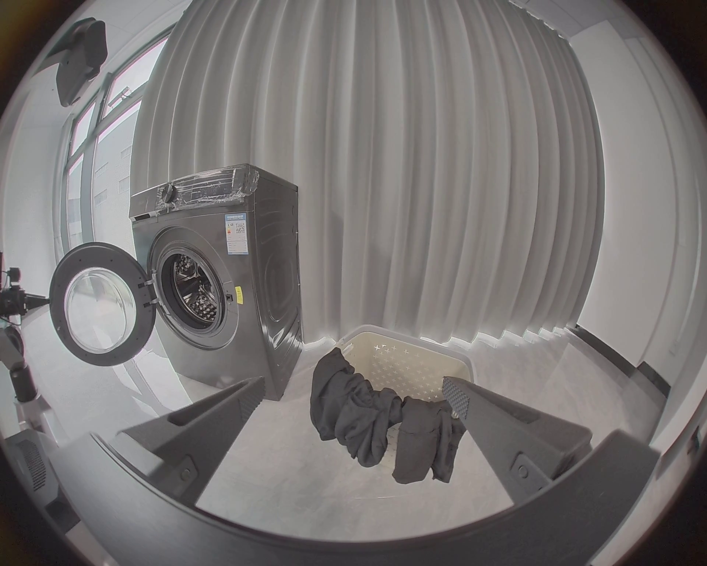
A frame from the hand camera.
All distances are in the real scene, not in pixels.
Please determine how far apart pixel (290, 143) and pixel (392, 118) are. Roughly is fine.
487 mm
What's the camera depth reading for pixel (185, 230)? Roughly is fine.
448 mm
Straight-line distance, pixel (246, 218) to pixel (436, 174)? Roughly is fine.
787 mm
